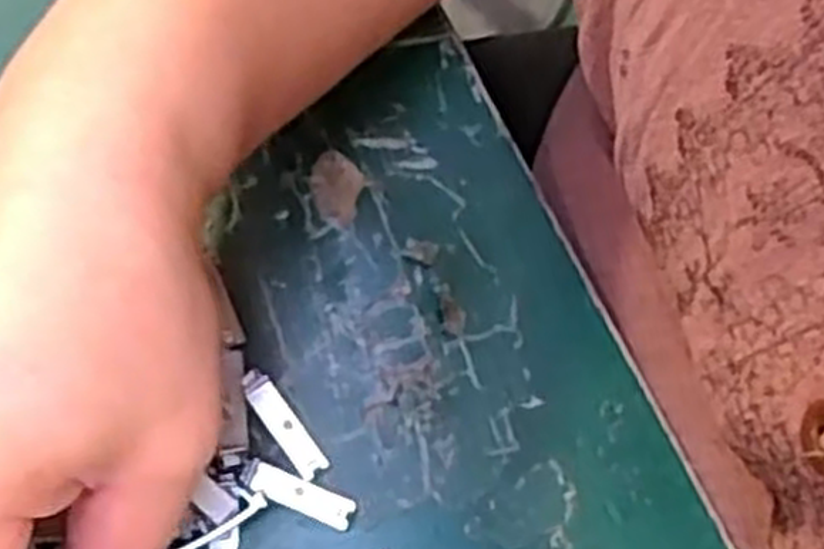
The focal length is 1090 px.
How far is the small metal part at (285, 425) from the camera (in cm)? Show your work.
Opposite edges: (244, 372), (321, 477)
Actual size: about 3.2 cm
Size in pixels = sqrt((321 - 244)^2 + (477 - 372)^2) = 130 px
Depth = focal length * actual size / size in pixels = 1090 * 3.2 / 130 = 26.8 cm
